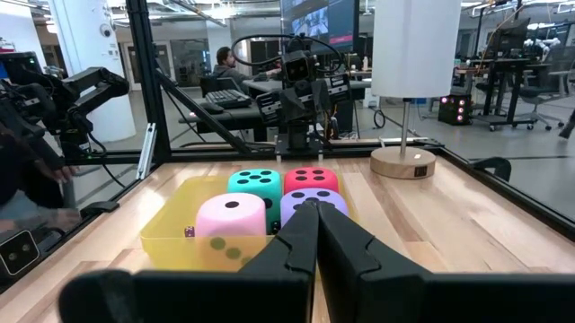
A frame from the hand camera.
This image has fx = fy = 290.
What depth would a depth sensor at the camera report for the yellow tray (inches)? 12.8 inches
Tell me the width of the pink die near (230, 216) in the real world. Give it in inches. 3.1 inches
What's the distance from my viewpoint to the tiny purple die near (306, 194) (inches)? 14.7 inches
